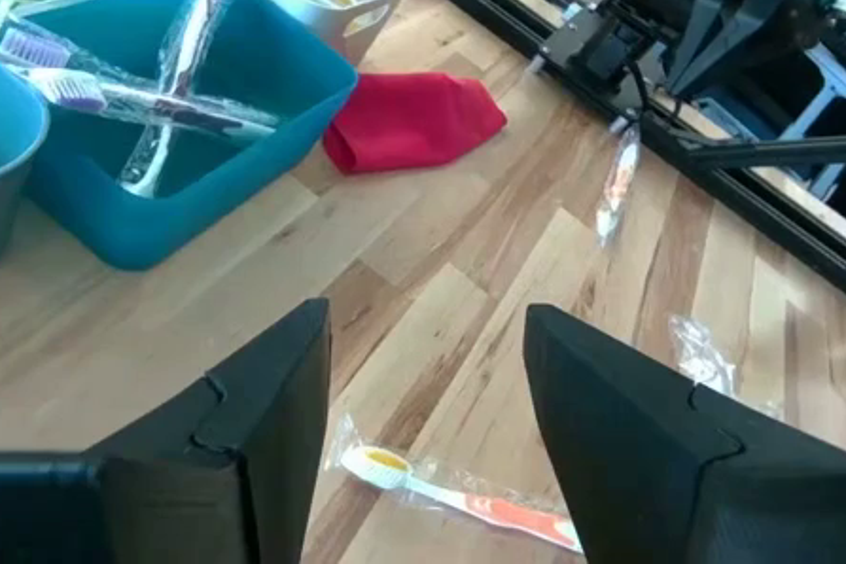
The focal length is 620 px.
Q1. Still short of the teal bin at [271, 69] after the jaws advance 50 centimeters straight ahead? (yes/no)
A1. no

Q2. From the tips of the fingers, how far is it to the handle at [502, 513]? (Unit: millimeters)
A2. 237

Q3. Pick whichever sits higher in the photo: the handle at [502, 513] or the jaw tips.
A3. the jaw tips

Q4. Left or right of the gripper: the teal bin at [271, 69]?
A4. left

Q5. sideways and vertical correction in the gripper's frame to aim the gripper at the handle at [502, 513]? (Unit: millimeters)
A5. 56 to the right, 182 down

